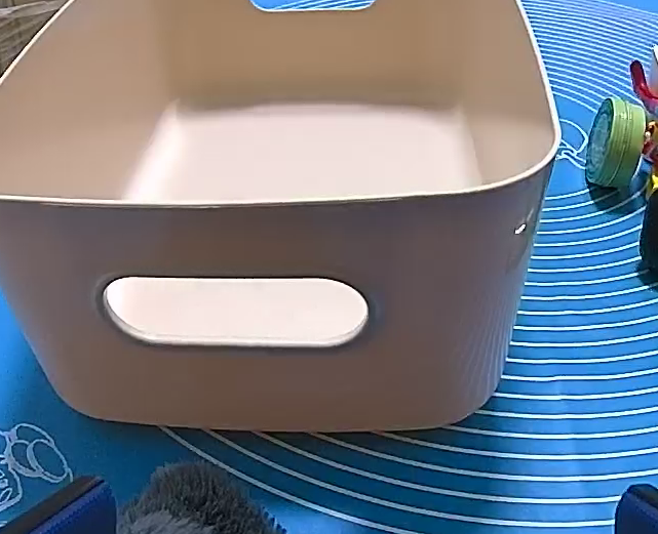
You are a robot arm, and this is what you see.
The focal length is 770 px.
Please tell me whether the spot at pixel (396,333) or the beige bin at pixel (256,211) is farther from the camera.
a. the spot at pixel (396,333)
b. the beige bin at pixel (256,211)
a
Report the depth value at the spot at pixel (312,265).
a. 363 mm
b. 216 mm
b
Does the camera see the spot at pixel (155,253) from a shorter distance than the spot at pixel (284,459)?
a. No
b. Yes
b
